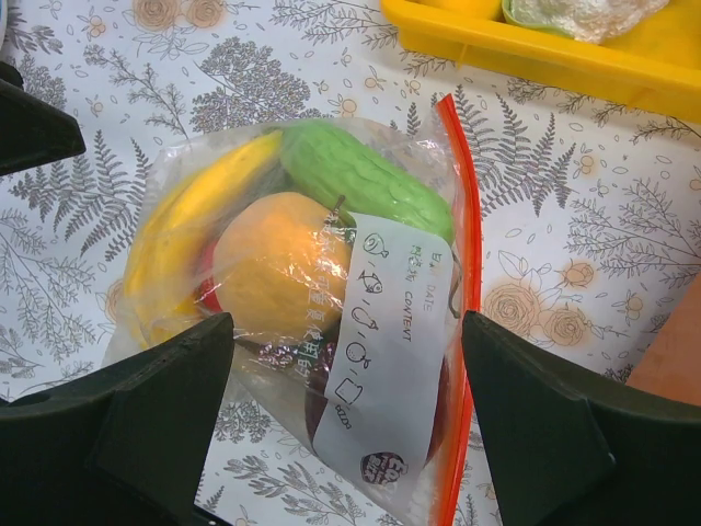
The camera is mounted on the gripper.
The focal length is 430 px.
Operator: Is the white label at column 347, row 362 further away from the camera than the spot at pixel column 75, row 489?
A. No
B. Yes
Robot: B.
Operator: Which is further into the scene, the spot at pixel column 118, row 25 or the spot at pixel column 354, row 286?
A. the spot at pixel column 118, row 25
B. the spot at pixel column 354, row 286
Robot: A.
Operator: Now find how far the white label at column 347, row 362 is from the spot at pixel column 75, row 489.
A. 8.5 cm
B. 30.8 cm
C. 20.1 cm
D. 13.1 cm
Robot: D.
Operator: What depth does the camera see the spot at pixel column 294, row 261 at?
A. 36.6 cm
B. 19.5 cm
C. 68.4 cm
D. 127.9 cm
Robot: B.
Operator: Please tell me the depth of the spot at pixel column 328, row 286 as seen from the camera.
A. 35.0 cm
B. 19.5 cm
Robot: B.
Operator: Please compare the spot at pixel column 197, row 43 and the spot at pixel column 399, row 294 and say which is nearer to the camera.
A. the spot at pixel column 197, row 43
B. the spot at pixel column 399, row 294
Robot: B.
